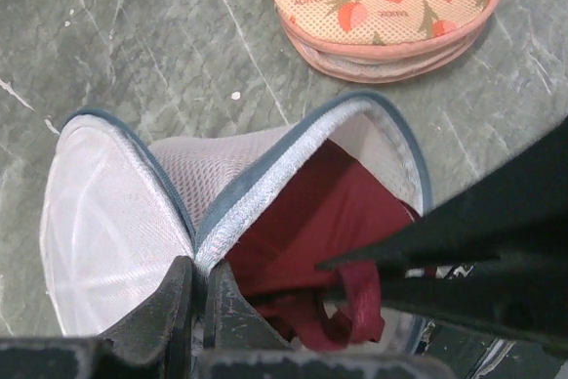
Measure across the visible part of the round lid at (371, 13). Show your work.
Physical size ≈ 15.2 cm
Opposite edges: (279, 13), (481, 13)
Size in pixels = 481 − 279 = 202 px
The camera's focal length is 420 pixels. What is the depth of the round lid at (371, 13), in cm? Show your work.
Depth = focal length × physical size / size in pixels = 420 × 15.2 / 202 = 31.6 cm
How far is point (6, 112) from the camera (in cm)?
32.0
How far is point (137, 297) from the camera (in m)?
0.166
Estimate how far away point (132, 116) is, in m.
0.329
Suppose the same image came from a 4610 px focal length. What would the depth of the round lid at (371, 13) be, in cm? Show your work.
Depth = focal length × physical size / size in pixels = 4610 × 15.2 / 202 = 346.9 cm
